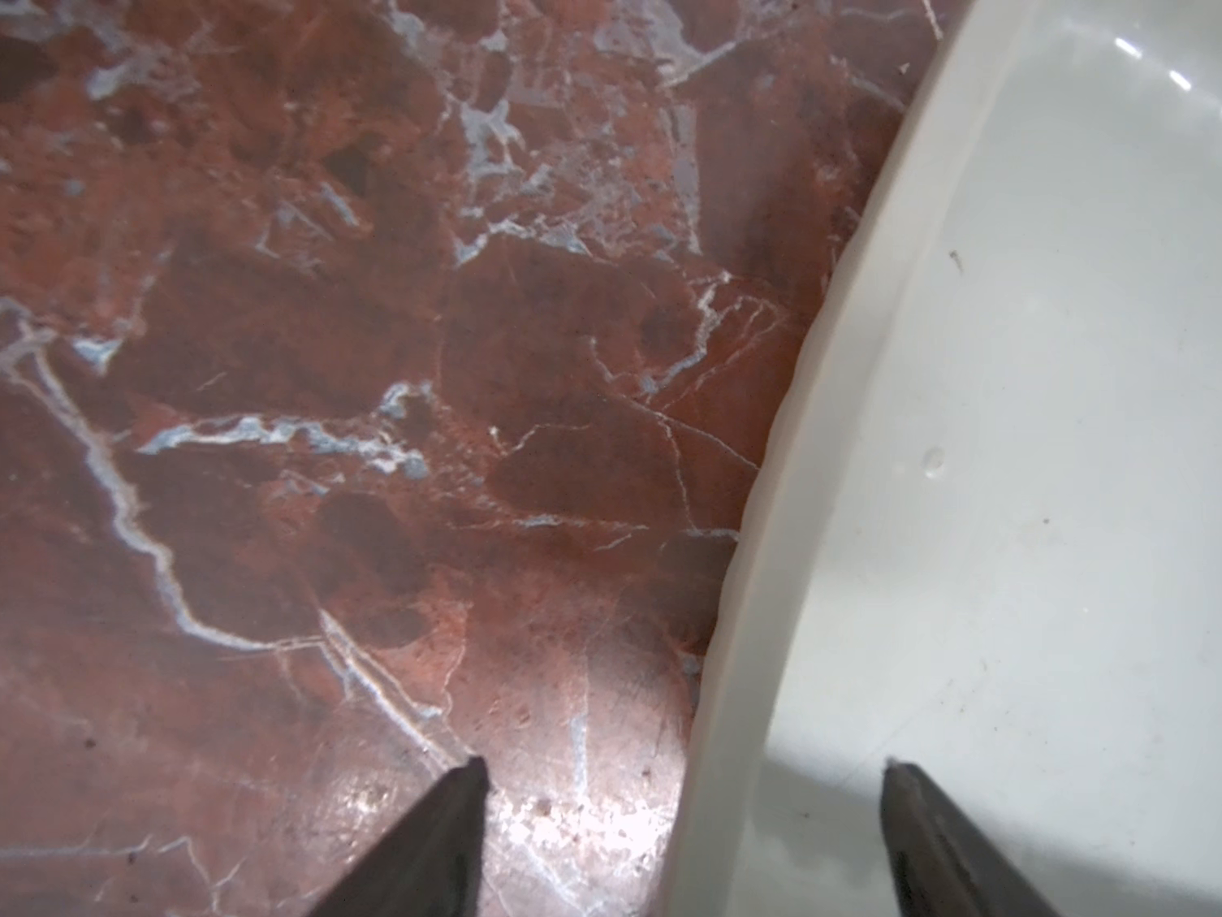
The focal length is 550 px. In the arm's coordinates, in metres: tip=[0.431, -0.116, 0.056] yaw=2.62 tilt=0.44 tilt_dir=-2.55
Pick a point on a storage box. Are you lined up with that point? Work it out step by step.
Storage box: at (791, 508)
Spot straight below the gripper: (681, 792)
Gap right in the image ≈ 0.010 m
Gap up in the image ≈ 0.049 m
Image right, in the arm's axes = (cos(yaw), sin(yaw)) = (cos(2.62), sin(2.62)) = (-0.867, 0.498)
Image up, in the arm's axes = (-sin(yaw), cos(yaw)) = (-0.498, -0.867)
Move = gap right · image right + gap up · image up = 0.010 · (-0.867, 0.498) + 0.049 · (-0.498, -0.867) = (-0.033, -0.038) m
New position = tip + move = (0.431, -0.116) + (-0.033, -0.038) = (0.398, -0.154) m
Distance to move = √((-0.033)² + (-0.038)²) = 0.050 m
Lined up (within 0.02 m)? 0.050 ≥ 0.02, so no
